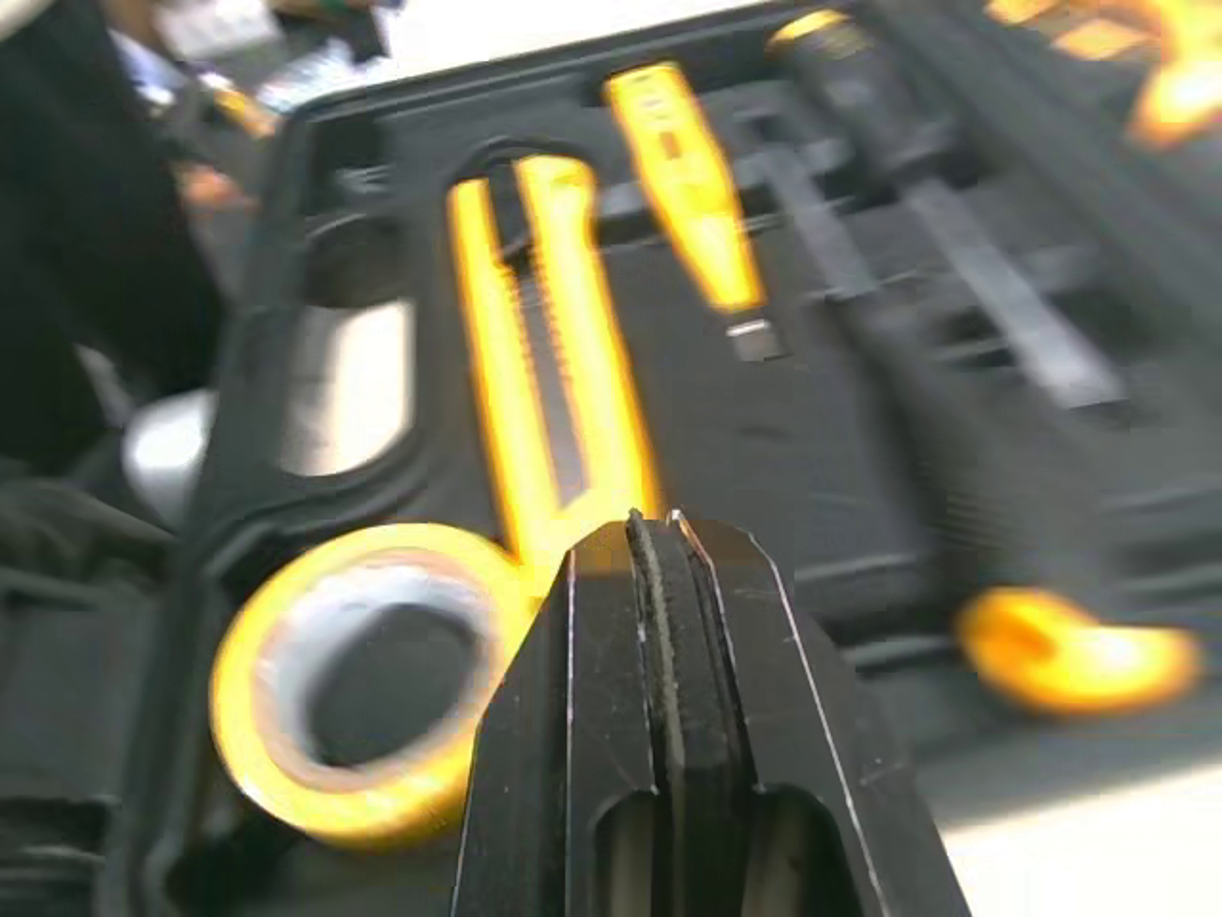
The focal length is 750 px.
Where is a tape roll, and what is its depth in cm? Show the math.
Pixel: (337, 591)
Edges: (301, 830), (417, 525)
Apparent size = √((417 - 301)² + (830 - 525)²) = 326 px
Real size ≈ 4.8 cm
Depth = focal length × real size / apparent size = 750 × 4.8 / 326 = 11.0 cm
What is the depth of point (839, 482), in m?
0.13
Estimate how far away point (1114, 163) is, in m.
0.17
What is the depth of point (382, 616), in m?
0.12
